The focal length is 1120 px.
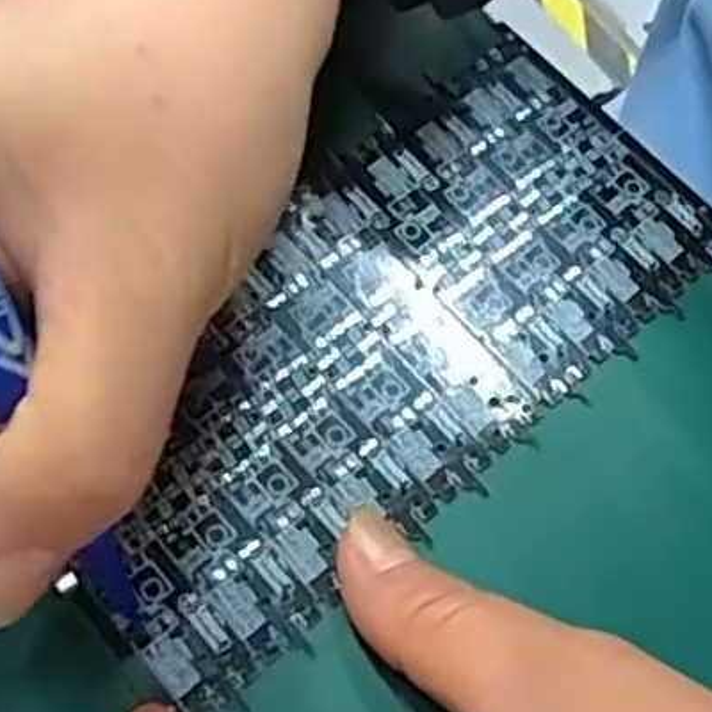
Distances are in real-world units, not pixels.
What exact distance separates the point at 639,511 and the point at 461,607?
0.055m

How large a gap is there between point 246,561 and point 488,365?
66 mm

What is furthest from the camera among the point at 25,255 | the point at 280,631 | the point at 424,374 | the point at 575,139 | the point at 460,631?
the point at 575,139

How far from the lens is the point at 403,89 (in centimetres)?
26.5

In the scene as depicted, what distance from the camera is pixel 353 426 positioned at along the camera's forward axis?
0.233 m

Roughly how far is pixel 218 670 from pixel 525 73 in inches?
6.17

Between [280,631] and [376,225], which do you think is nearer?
[280,631]

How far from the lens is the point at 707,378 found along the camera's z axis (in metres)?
0.246

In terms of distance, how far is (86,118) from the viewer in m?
0.165

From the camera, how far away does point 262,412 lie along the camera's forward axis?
0.762 feet

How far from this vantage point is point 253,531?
0.223 metres

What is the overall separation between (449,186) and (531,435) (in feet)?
0.202

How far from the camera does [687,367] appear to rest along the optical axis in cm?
24.7

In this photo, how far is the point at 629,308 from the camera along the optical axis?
0.251 meters

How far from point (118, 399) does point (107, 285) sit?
17 mm

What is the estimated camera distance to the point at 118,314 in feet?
0.536

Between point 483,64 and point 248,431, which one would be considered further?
point 483,64

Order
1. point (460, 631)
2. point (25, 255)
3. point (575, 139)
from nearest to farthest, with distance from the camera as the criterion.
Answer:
point (25, 255) → point (460, 631) → point (575, 139)

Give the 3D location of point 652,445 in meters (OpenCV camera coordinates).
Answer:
(0.063, 0.019, 0.239)

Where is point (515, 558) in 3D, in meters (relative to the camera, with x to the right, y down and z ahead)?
(0.032, 0.040, 0.227)

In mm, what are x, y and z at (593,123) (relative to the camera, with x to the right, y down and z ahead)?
(57, -56, 268)

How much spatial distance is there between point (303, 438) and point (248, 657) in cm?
4.4

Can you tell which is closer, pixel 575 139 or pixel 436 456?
pixel 436 456
